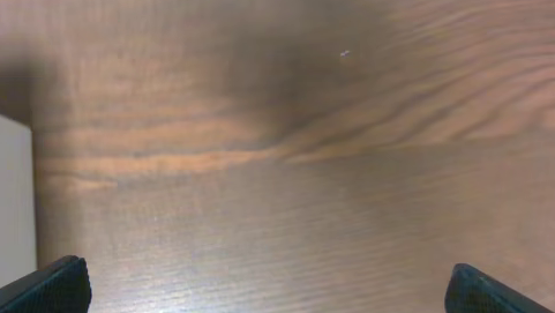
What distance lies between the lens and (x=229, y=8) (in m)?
0.333

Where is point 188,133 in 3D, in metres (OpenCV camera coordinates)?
(-0.074, -0.019, 0.310)

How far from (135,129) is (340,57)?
0.614 feet

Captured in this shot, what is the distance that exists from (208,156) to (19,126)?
150 millimetres

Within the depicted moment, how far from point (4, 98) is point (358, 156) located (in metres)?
0.303

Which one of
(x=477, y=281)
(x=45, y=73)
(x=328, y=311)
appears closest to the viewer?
(x=477, y=281)

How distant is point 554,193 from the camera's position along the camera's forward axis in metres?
0.318

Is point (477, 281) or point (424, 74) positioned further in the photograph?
point (424, 74)

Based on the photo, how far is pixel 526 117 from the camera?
33.0cm

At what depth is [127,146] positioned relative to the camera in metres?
0.305

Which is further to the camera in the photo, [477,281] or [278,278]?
[278,278]

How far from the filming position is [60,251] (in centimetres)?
28.6

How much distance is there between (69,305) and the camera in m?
0.086

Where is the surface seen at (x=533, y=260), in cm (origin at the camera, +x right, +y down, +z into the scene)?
(20.5, 8.3, 30.7)

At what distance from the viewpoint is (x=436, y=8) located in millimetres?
345

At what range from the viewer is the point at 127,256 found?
28.8cm

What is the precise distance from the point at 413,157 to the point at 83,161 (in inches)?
10.76

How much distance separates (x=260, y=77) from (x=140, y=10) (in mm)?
125

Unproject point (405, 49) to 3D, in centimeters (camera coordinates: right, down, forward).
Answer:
(11.3, -9.5, 33.6)

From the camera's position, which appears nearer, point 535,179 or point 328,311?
point 328,311

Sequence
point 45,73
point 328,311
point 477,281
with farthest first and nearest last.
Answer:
point 45,73 > point 328,311 > point 477,281

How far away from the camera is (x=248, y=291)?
0.289 m

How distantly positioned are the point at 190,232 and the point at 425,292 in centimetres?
19.0
